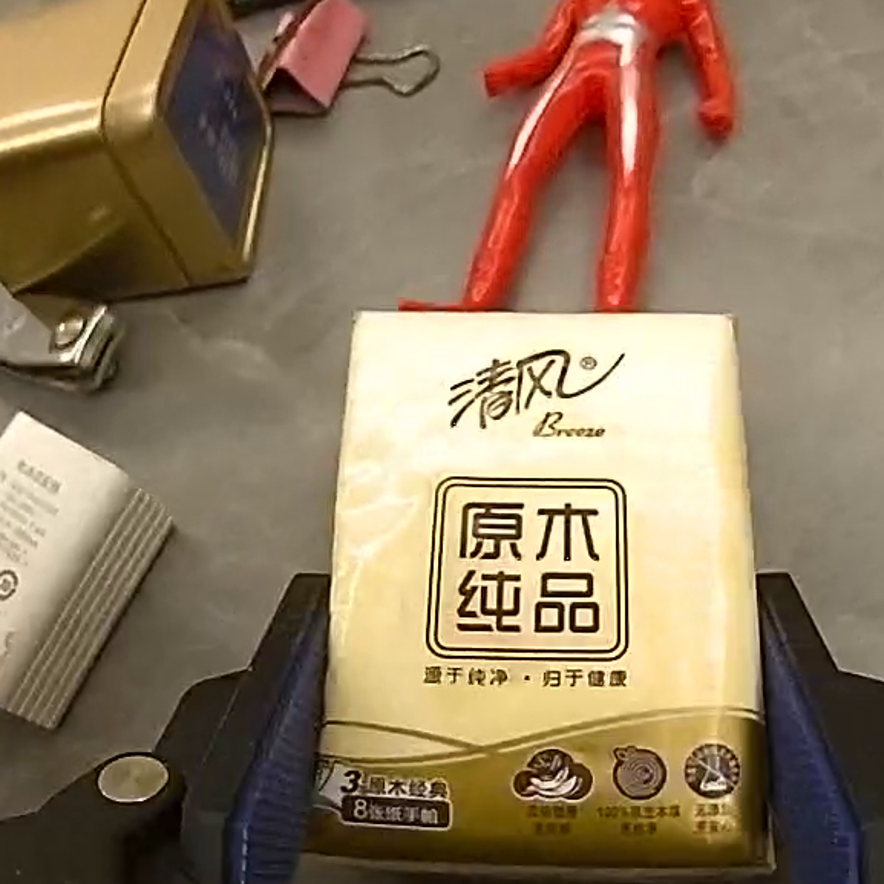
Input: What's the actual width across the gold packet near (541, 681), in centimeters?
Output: 4.9 centimeters
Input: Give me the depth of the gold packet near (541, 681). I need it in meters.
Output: 0.100 meters
